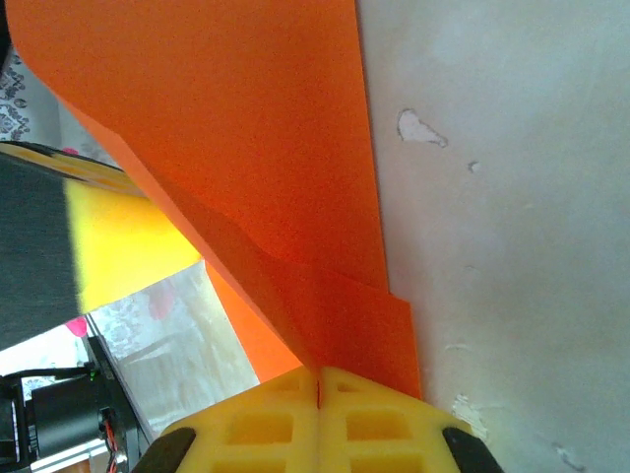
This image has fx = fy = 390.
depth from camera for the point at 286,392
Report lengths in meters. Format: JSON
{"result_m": 0.077}
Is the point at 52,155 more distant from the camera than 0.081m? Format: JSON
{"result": true}
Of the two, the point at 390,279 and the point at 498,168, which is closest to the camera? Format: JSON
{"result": "point at 498,168"}
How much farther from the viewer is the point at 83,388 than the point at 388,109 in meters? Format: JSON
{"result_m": 0.294}
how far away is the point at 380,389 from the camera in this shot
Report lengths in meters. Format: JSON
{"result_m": 0.076}
